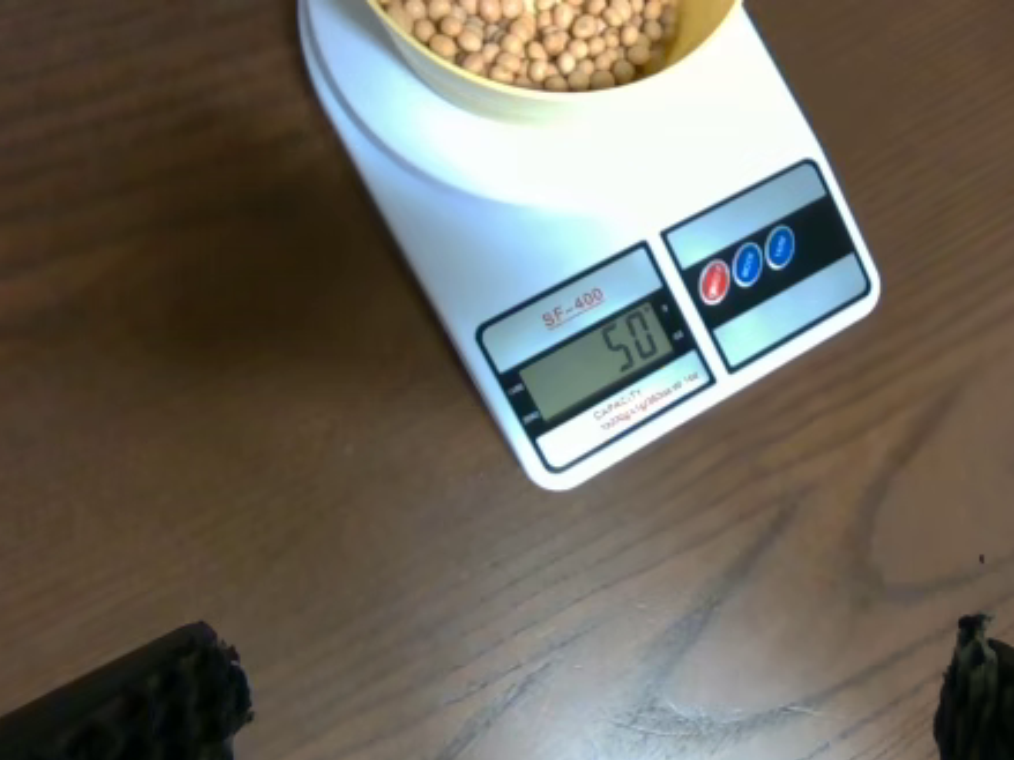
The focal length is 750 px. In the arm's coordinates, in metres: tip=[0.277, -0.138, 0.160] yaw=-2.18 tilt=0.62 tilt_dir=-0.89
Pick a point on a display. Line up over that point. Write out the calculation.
Display: pixel (624, 345)
Spot straight below the gripper: (498, 580)
Offset right in the image ≈ 0.039 m
Offset up in the image ≈ 0.079 m
Image right, in the arm's axes = (cos(yaw), sin(yaw)) = (cos(-2.18), sin(-2.18)) = (-0.572, -0.820)
Image up, in the arm's axes = (-sin(yaw), cos(yaw)) = (0.820, -0.572)
Move = offset right × image right + offset up × image up = 0.039 × (-0.572, -0.820) + 0.079 × (0.820, -0.572) = (0.042, -0.077) m
Target = tip + move = (0.277, -0.138) + (0.042, -0.077) = (0.319, -0.215) m
Distance to move = √(0.042² + (-0.077)²) = 0.088 m
Lined up before moving (within 0.02 m)? 0.088 ≥ 0.02, so no
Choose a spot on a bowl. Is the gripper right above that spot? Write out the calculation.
Bowl: pixel (507, 102)
Spot straight below the gripper: (498, 580)
Offset right in the image ≈ -0.008 m
Offset up in the image ≈ 0.131 m
Image right, in the arm's axes = (cos(yaw), sin(yaw)) = (cos(-2.18), sin(-2.18)) = (-0.572, -0.820)
Image up, in the arm's axes = (-sin(yaw), cos(yaw)) = (0.820, -0.572)
Move = offset right × image right + offset up × image up = -0.008 × (-0.572, -0.820) + 0.131 × (0.820, -0.572) = (0.112, -0.068) m
Target = tip + move = (0.277, -0.138) + (0.112, -0.068) = (0.389, -0.206) m
Distance to move = √(0.112² + (-0.068)²) = 0.131 m
Lined up (within 0.02 m)? 0.131 ≥ 0.02, so no
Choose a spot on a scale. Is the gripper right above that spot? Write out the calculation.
Scale: pixel (640, 257)
Spot straight below the gripper: (498, 580)
Offset right in the image ≈ 0.042 m
Offset up in the image ≈ 0.109 m
Image right, in the arm's axes = (cos(yaw), sin(yaw)) = (cos(-2.18), sin(-2.18)) = (-0.572, -0.820)
Image up, in the arm's axes = (-sin(yaw), cos(yaw)) = (0.820, -0.572)
Move = offset right × image right + offset up × image up = 0.042 × (-0.572, -0.820) + 0.109 × (0.820, -0.572) = (0.065, -0.097) m
Target = tip + move = (0.277, -0.138) + (0.065, -0.097) = (0.342, -0.235) m
Distance to move = √(0.065² + (-0.097)²) = 0.117 m
Lined up (within 0.02 m)? 0.117 ≥ 0.02, so no
